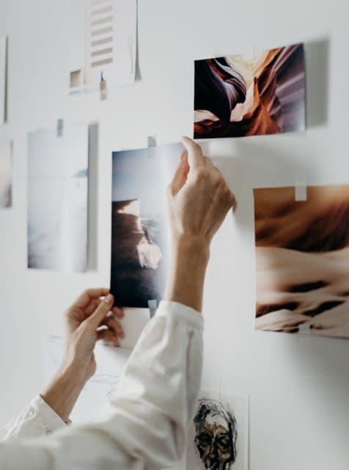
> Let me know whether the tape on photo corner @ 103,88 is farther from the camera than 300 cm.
nope
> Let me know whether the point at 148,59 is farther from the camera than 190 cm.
nope
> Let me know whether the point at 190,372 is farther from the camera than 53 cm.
yep
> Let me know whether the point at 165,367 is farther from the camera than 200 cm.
nope
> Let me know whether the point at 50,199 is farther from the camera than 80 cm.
yep
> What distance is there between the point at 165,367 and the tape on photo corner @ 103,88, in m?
0.473 m
